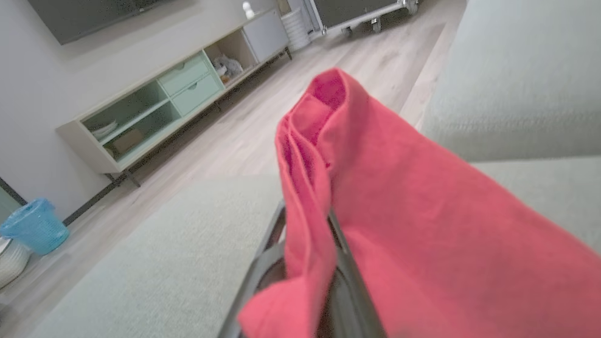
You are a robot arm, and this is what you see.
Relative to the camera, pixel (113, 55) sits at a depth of 79.3 inches.
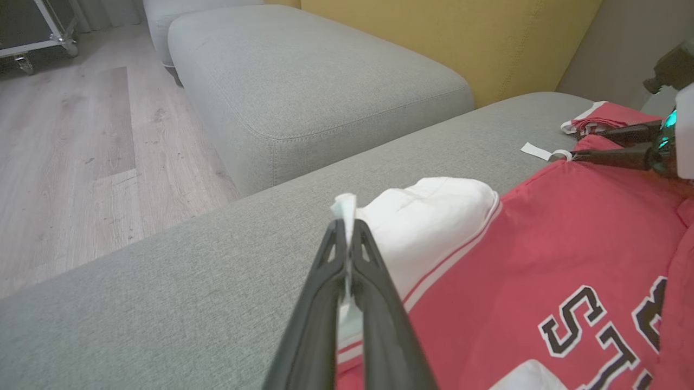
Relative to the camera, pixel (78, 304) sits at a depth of 7.7 inches.
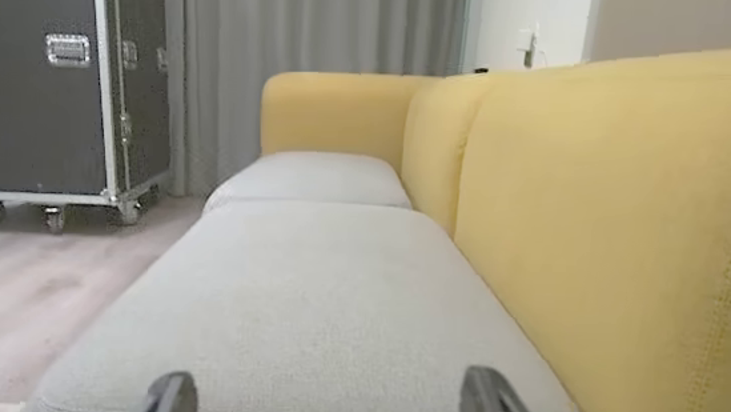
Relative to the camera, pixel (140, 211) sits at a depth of 119.9 inches.
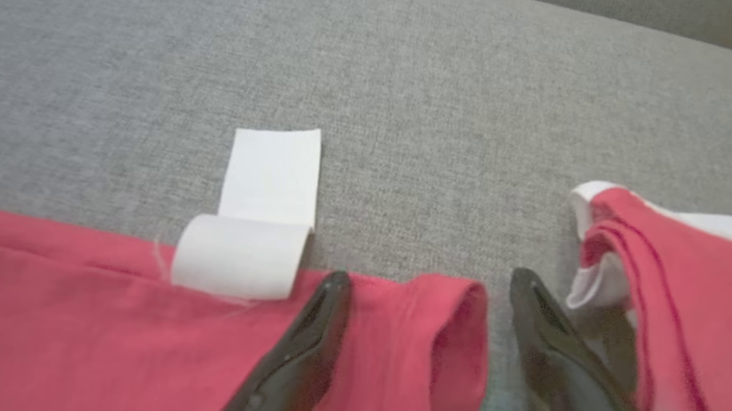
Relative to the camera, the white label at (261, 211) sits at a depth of 4.5 inches.
